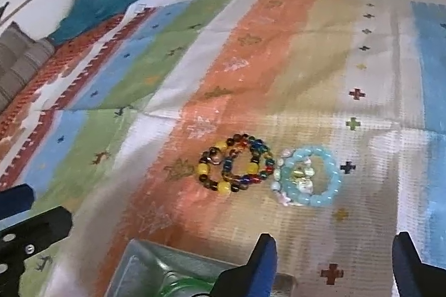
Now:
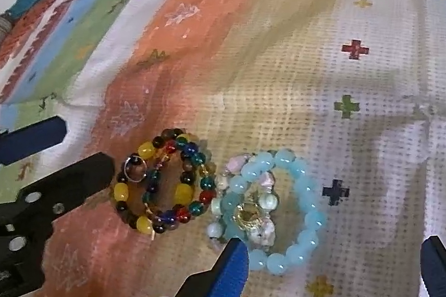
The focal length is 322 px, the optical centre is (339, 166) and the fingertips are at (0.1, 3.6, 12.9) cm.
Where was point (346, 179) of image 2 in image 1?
[353, 161]
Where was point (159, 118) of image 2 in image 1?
[229, 128]
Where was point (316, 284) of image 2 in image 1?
[338, 213]
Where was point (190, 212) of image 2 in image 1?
[259, 177]
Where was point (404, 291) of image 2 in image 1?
[389, 214]
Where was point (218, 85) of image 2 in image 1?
[273, 110]
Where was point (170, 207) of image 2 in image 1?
[245, 174]
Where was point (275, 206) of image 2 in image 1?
[313, 173]
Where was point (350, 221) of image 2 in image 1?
[356, 181]
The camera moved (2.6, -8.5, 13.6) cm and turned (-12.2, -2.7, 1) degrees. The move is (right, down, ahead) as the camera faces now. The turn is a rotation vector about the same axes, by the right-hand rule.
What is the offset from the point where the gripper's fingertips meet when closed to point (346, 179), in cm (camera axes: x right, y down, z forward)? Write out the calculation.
In image 1: (353, 161)
Lens distortion: small
Without the rotation = (353, 161) rotated by (12.2, 2.7, -1) degrees = (368, 91)
Shift in y = 91 - 179 = -88 px
Pixels from centre = 91 - 166 = -75 px
Depth = (focal length × move down - pixels from centre × move ahead) / shift = (322 × (-8.5) - (-75) × 13.6) / (-88) = (-2737 - (-1020)) / (-88) = -1717 / (-88) = 19.5 cm
Right of the camera = (x - centre x) × depth / focal length = (346 - 339) × 19.5 / 322 = 0.4 cm
Down from the camera = (y - centre y) × depth / focal length = (179 - 166) × 19.5 / 322 = 0.8 cm
Offset = (right, down, depth) - fingertips = (0.4, 0.8, 19.5) - (0.1, 3.6, 12.9) = (0.3, -2.8, 6.6) cm
Between the fingers? no
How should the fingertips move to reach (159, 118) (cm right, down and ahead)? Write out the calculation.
In image 1: (229, 128)
Lens distortion: too large to triangulate
Depth by eye ≈ 22.5 cm
Right of the camera ≈ -14.3 cm
Down from the camera ≈ -3.8 cm
Offset = (right, down, depth) - fingertips = (-14.3, -3.8, 22.5) - (0.1, 3.6, 12.9) = (-14.4, -7.4, 9.6) cm
Between the fingers? no
